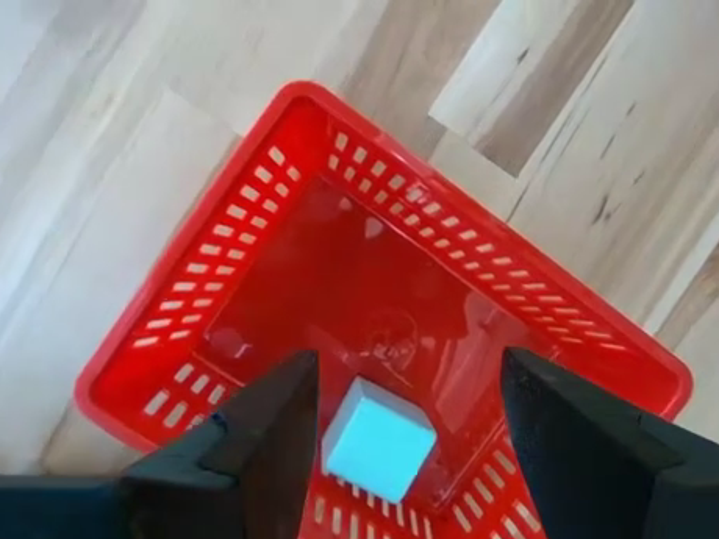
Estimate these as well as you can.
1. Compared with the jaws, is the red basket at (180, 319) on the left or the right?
Left, I think.
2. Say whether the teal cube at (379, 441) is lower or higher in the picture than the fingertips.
The teal cube at (379, 441) is lower in the picture.
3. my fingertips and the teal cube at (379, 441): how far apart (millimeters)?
About 78 millimeters straight-line.
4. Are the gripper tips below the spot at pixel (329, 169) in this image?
Yes.
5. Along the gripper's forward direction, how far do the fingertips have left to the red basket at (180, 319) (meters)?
Approx. 0.058 meters.
